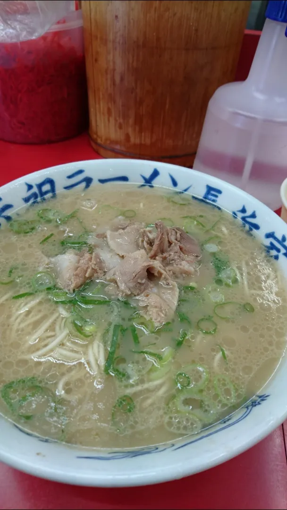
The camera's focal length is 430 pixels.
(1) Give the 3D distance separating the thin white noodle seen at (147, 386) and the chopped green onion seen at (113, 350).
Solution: 32 mm.
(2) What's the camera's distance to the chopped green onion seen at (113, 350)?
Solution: 284 mm.
